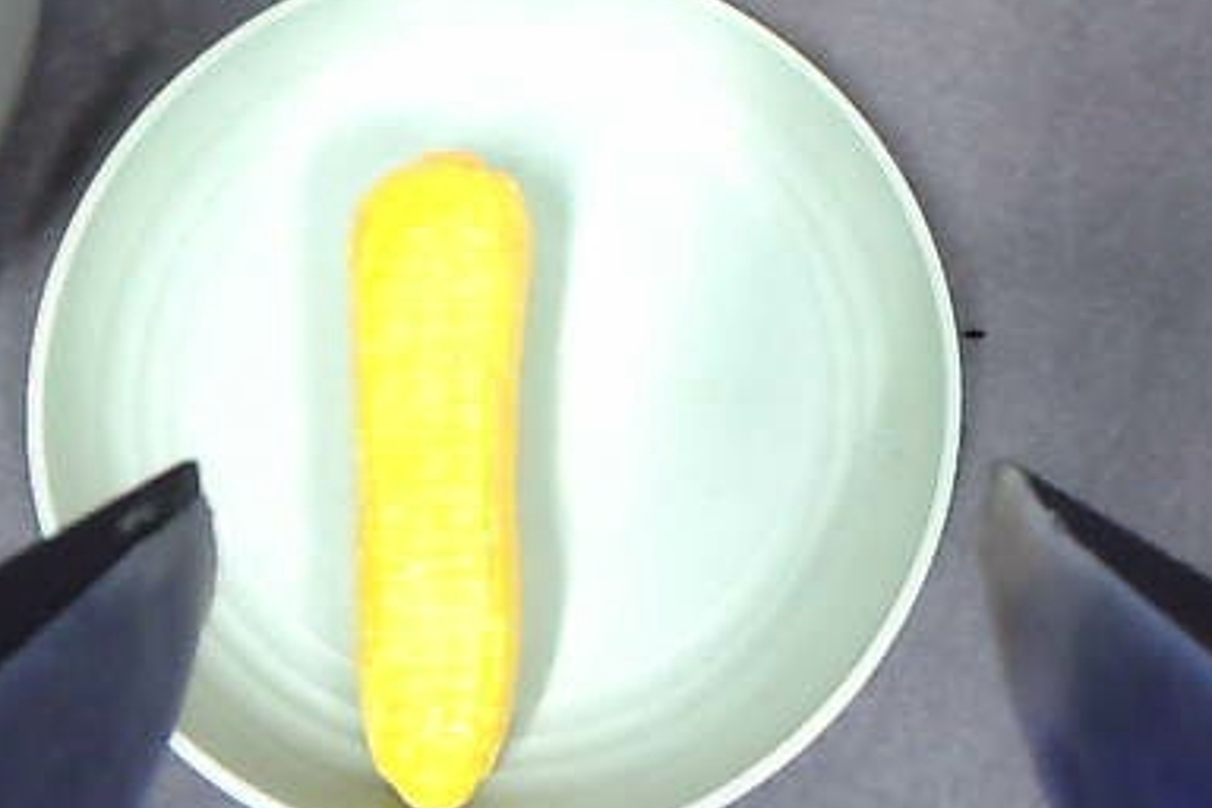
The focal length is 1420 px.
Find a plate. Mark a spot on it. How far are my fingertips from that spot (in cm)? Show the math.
Where the fingertips would meet: at (598, 497), depth ~ 13.4 cm
Plate: at (768, 383), depth ~ 33.1 cm
Ahead = object depth - fingertip depth = 33.1 - 13.4 = 19.7 cm
Right of the fingertips ~ 3.9 cm
Down from the fingertips ~ 1.2 cm
Straight-line distance = sqrt(ahead**2 + right**2 + down**2) = sqrt(19.7**2 + 3.9**2 + 1.2**2) = 20.1 cm
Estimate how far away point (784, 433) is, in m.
0.328
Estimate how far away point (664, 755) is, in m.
0.300
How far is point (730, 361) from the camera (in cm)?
33.3
